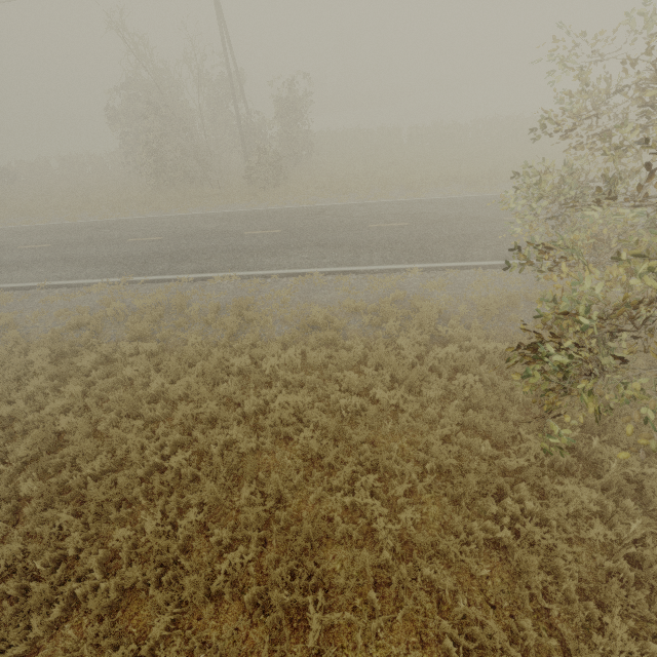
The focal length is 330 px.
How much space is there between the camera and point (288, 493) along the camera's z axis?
634 cm

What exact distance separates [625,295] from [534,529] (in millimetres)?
3857

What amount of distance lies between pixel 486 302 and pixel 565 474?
512 cm

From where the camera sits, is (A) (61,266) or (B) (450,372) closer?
(B) (450,372)

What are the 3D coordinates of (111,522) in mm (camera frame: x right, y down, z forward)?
(-4121, 3672, 6234)

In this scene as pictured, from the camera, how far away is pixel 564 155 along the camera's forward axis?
69.7 ft

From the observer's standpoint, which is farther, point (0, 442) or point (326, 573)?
point (0, 442)

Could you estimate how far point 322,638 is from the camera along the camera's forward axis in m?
4.77

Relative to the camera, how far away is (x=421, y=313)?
9.29m

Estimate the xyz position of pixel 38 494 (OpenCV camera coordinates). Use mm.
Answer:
(-5587, 3194, 6328)

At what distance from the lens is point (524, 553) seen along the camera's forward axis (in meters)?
5.14

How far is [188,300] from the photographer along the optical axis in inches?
467

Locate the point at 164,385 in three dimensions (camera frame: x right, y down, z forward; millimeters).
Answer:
(-4272, 1486, 8570)

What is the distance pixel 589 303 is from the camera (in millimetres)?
4074

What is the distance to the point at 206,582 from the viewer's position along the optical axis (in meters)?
5.18

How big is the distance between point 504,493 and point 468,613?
6.61 ft

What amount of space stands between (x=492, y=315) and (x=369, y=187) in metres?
13.2

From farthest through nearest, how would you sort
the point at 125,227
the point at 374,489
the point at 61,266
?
the point at 125,227
the point at 61,266
the point at 374,489

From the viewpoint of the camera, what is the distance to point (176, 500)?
6320 mm

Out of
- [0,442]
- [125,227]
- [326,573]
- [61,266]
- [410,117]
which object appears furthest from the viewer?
[410,117]

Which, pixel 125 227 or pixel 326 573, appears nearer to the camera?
pixel 326 573
